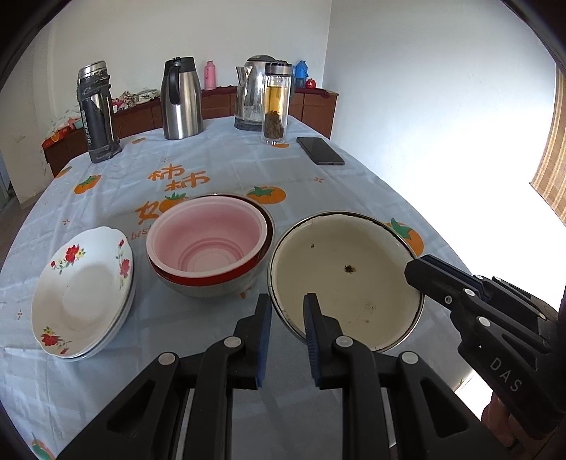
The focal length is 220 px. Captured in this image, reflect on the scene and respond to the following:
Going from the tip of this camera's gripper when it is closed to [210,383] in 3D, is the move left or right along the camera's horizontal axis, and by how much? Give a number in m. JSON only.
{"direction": "left", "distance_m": 0.023}

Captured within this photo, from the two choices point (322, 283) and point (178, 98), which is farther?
point (178, 98)

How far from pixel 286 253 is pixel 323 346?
3.12 inches

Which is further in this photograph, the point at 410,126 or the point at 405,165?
the point at 405,165

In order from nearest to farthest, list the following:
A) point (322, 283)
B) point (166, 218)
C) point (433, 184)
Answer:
point (322, 283) → point (166, 218) → point (433, 184)

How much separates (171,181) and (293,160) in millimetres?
257

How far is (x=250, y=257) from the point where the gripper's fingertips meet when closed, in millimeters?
52

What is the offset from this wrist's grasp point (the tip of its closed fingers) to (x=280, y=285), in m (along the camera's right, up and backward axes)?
(-0.003, 0.009, -0.004)

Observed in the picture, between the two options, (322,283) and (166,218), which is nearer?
(322,283)

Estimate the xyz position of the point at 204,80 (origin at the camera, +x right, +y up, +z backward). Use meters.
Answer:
(-0.898, 1.810, -1.777)

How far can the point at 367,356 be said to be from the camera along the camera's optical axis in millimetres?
67

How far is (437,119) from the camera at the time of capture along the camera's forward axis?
41.41 inches

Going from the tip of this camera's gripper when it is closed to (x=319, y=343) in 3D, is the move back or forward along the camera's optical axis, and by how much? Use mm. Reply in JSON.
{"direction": "back", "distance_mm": 52}

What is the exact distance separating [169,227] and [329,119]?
8.529 ft

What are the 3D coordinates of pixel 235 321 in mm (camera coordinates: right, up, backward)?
(-48, -74, -196)

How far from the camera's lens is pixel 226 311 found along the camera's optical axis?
202 mm

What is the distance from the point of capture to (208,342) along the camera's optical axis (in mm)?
177

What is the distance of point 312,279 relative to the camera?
15.5 cm

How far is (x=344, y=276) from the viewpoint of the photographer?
0.158 metres

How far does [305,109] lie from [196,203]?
2392 mm

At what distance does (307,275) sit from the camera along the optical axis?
0.154m

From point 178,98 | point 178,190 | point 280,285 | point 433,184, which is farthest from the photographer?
point 433,184

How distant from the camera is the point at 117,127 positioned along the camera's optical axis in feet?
4.857

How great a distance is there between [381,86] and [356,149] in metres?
0.753

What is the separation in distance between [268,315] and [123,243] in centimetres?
19.7

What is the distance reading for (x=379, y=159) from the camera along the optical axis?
69.02 inches

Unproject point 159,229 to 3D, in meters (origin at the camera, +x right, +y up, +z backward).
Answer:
(-0.124, 0.014, -0.188)
